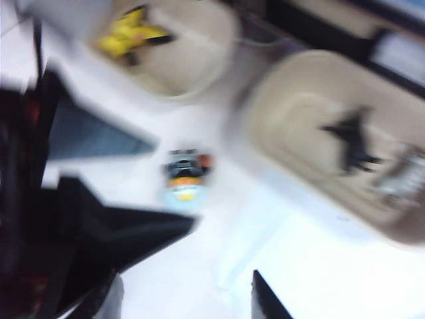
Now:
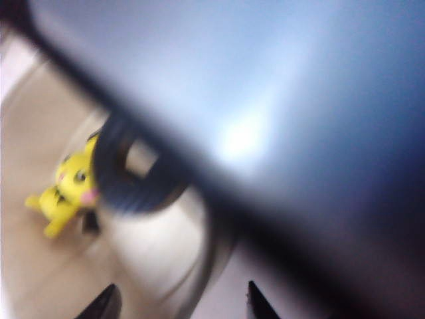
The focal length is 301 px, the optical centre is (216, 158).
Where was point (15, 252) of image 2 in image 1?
[104, 61]
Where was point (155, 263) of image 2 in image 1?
[168, 77]
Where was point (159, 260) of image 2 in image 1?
[170, 76]
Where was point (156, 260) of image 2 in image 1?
[169, 76]
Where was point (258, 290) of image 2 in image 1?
on the gripper
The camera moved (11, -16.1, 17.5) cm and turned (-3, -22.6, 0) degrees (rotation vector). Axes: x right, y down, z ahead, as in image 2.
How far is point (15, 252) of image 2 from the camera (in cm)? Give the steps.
In image 1: (104, 61)
Lens distortion: small
Without the rotation = (104, 61) rotated by (3, 22.6, 0) degrees = (227, 50)
Shift in x = 227 - 15 = 212 px
Pixels from centre = 227 - 216 = 11 px
Depth = (focal length · move right - pixels from centre · move ahead) / shift = (301 · 11 - 11 · 17.5) / 212 = (3311 - 192.5) / 212 = 3118.5 / 212 = 14.7 cm
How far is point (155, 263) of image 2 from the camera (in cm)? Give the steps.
In image 1: (168, 77)
Lens distortion: small
Without the rotation = (168, 77) rotated by (3, 22.6, 0) degrees = (289, 58)
Shift in y = 58 - 263 = -205 px
Pixels from centre = 58 - 158 = -100 px
Depth = (focal length · move down - pixels from centre · move ahead) / shift = (301 · (-16.1) - (-100) · 17.5) / (-205) = (-4846.1 - (-1750)) / (-205) = -3096.1 / (-205) = 15.1 cm
